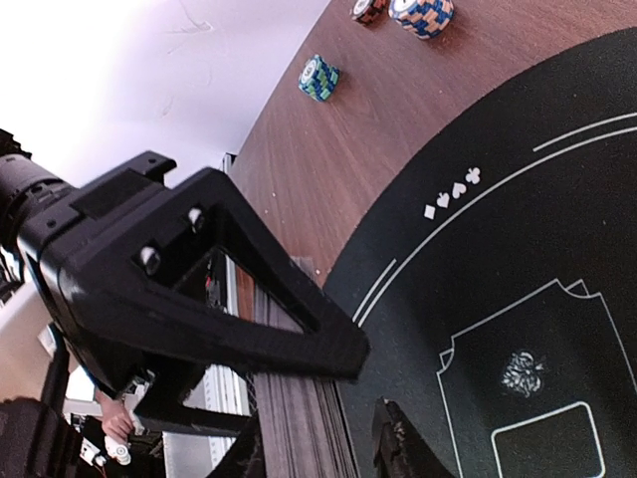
Q: Compare the depth of the spot at column 461, row 29 and the spot at column 168, row 358. Which is farther? Reply in plain English.
A: Of the spot at column 461, row 29 and the spot at column 168, row 358, the one with the larger depth is the spot at column 461, row 29.
Q: Please identify which of the spot at column 112, row 47 and the spot at column 594, row 284 is nearest the camera. Reply in plain English.
A: Depth-wise, of the spot at column 112, row 47 and the spot at column 594, row 284, the nearer is the spot at column 594, row 284.
Q: Find the depth of the spot at column 324, row 422. Answer in inches. Reply in plain English.
A: Measured from the camera, the spot at column 324, row 422 is 3.0 inches away.
Q: Let me know the depth of the spot at column 346, row 130. Answer in inches. Reply in plain English.
A: Along the camera's viewing axis, the spot at column 346, row 130 is 10.9 inches out.
Q: Please tell me the depth of the spot at column 600, row 318 as seen from the camera. Answer in inches. Reply in plain English.
A: The scene depth at the spot at column 600, row 318 is 3.7 inches.
Q: What is the distance between the spot at column 324, row 422 and the spot at column 594, row 284, measured point to point (inches)? Reply in plain English.
A: As the crow flies, the spot at column 324, row 422 to the spot at column 594, row 284 is 4.3 inches.
